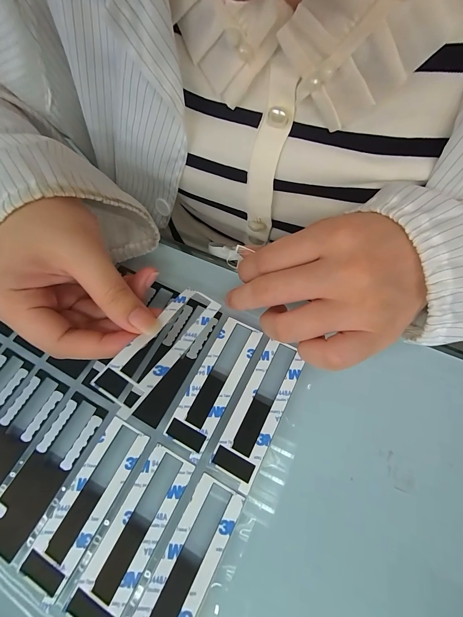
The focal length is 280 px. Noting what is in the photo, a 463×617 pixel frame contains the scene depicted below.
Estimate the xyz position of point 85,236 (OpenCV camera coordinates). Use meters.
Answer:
(-0.082, -0.040, 0.158)

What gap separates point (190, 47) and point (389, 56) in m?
0.114

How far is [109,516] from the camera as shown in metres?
0.158

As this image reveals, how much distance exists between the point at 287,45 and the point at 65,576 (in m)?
0.305

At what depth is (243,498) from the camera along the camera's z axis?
0.515ft

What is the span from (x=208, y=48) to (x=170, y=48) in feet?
0.075

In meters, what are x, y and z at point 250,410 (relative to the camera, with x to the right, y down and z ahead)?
(0.012, 0.064, 0.176)

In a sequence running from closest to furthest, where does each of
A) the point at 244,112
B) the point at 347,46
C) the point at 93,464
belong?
the point at 347,46, the point at 93,464, the point at 244,112

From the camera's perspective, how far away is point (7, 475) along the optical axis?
0.555 ft

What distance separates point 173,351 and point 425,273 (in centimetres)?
14.4

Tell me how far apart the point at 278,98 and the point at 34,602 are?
0.315 metres

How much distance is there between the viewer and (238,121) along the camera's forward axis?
19.4 cm

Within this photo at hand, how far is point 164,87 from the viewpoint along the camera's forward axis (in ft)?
0.570

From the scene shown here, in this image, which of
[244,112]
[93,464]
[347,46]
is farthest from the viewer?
[244,112]

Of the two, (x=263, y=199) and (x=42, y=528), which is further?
(x=263, y=199)

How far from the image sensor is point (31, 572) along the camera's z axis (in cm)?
14.9

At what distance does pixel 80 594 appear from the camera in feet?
0.473

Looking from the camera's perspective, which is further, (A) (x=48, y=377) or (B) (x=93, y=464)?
(A) (x=48, y=377)

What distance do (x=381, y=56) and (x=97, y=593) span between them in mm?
303

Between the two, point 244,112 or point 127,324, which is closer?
point 127,324

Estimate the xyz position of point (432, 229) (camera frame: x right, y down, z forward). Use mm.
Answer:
(105, -41, 147)

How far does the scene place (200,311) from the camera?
0.679 feet

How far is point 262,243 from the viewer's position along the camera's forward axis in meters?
0.269
